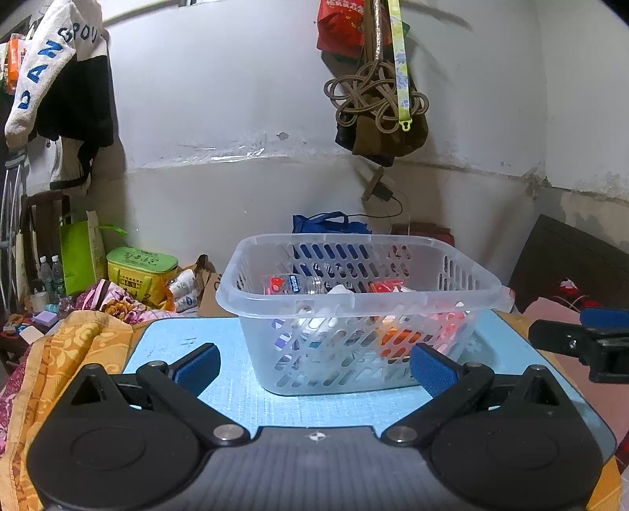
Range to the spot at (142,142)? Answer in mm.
~858mm
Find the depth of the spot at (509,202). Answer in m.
~1.039m
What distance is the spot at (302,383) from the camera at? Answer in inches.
~11.1in
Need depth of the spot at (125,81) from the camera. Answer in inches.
~29.3in
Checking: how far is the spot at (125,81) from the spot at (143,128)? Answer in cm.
~23.3cm
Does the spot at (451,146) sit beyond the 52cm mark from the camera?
yes
